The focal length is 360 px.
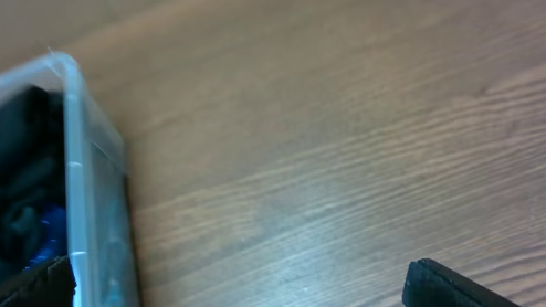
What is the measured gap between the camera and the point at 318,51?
0.483m

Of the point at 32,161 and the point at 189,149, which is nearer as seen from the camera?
the point at 32,161

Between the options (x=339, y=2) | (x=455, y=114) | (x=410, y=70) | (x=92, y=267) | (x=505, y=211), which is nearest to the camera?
(x=92, y=267)

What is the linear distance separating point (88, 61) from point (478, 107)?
21.77 inches

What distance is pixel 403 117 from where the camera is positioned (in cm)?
41.5

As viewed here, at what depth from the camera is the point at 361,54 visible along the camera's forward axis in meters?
0.467

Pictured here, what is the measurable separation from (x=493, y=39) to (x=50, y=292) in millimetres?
510

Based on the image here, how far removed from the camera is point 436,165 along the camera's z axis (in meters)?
0.383

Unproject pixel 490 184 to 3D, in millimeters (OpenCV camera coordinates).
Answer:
(208, 30, 365)

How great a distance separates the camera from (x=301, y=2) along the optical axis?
534 mm

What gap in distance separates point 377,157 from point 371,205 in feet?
0.183

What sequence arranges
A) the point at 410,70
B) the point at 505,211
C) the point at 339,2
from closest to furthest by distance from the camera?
the point at 505,211
the point at 410,70
the point at 339,2

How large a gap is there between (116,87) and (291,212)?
0.330 metres

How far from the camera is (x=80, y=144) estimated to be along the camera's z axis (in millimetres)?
305

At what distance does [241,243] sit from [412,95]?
0.257 meters

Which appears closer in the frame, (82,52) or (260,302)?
(260,302)

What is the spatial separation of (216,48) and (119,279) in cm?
34.1

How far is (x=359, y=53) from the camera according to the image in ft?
1.539

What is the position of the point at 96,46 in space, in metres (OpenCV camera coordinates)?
(-0.297, -0.180, 0.573)

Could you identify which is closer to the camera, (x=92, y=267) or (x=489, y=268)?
(x=92, y=267)

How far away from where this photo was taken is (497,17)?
46.1cm

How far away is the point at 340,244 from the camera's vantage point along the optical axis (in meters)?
0.360

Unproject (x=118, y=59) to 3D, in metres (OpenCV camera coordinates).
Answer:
(-0.246, -0.151, 0.547)
